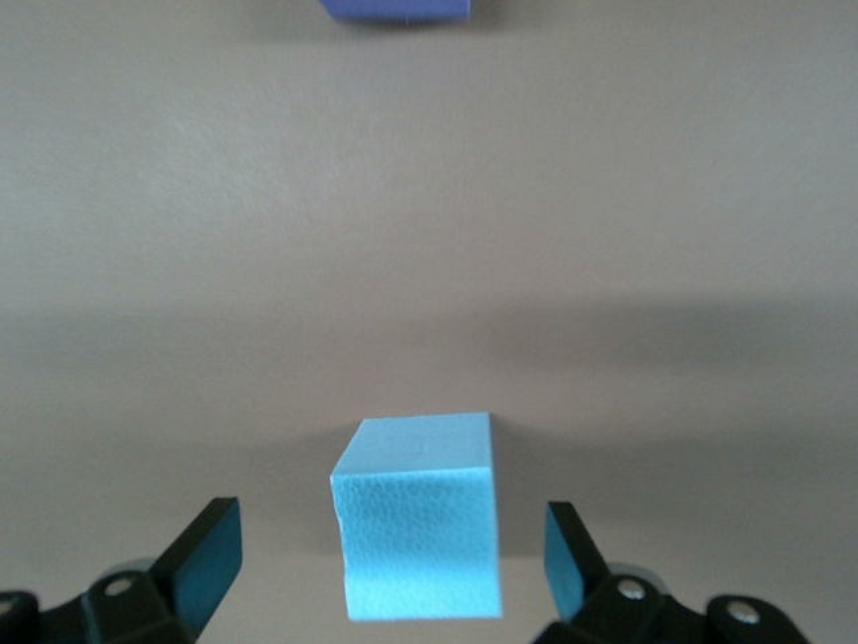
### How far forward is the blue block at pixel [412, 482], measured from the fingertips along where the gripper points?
0.021 meters.

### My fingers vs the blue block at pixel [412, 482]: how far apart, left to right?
Right 0.004 meters.

